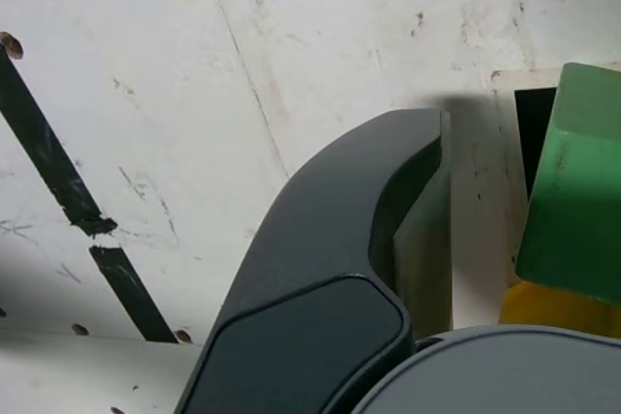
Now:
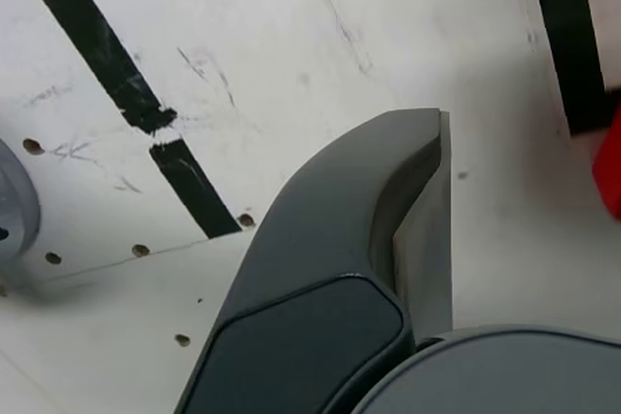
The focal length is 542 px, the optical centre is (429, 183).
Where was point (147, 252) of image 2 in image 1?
[86, 333]
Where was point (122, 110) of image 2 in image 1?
[63, 206]
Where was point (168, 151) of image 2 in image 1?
[107, 255]
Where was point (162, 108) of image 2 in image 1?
[103, 216]
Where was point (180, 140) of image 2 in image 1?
[119, 249]
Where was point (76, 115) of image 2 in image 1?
[19, 199]
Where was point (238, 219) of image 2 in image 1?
[175, 333]
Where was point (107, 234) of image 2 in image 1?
[48, 307]
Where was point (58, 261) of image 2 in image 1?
[3, 314]
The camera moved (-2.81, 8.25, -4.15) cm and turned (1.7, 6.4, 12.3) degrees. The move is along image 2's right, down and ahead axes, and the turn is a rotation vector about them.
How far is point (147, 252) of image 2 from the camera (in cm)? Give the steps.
Match in image 1: (86, 333)
Lens distortion: small
With the camera's turn undone = (86, 333) rotated by (-1.7, -6.4, -12.3) degrees = (37, 446)
Shift in y = 446 - 252 = 194 px
Pixels from centre = 446 - 183 = 263 px
Depth = (focal length · move down - pixels from centre · move ahead) / shift = (542 · 8.25 - 263 · (-4.15)) / 194 = (4471.5 - (-1091.45)) / 194 = 5562.95 / 194 = 28.7 cm
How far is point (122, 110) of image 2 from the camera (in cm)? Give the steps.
Match in image 1: (63, 206)
Lens distortion: small
With the camera's turn undone = (63, 206) rotated by (-1.7, -6.4, -12.3) degrees = (-17, 316)
Shift in y = 316 - 110 = 206 px
Pixels from centre = 316 - 183 = 133 px
Depth = (focal length · move down - pixels from centre · move ahead) / shift = (542 · 8.25 - 133 · (-4.15)) / 206 = (4471.5 - (-551.95)) / 206 = 5023.45 / 206 = 24.4 cm
